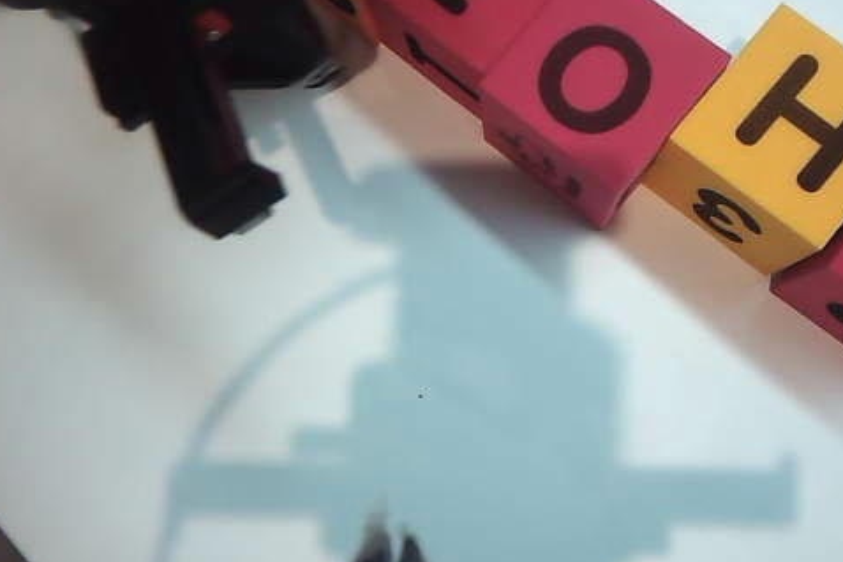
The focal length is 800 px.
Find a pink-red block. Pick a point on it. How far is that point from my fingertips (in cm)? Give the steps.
Where the fingertips would meet: pixel (393, 554), depth ≈ 9.6 cm
Pink-red block: pixel (605, 73), depth ≈ 22.4 cm
Forward = object depth − fingertip depth = 22.4 − 9.6 = 12.8 cm
Right of the fingertips ≈ 4.7 cm
Down from the fingertips ≈ -8.4 cm
Total distance = √(forward² + right² + down²) = √(12.8² + 4.7² + (-8.4)²) = 16.0 cm
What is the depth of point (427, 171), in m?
0.27
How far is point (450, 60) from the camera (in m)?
0.24
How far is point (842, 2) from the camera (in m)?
0.27
